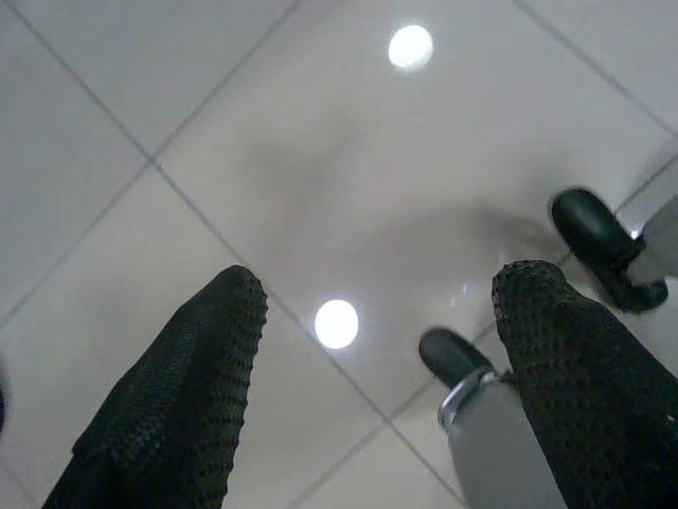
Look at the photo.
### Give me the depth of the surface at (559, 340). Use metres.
0.073m

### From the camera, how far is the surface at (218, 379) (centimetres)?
7.1cm

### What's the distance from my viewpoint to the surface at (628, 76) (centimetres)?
59.5cm

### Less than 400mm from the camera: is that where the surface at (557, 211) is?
no

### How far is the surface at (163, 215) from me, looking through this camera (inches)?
28.0in

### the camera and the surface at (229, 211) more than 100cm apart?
no

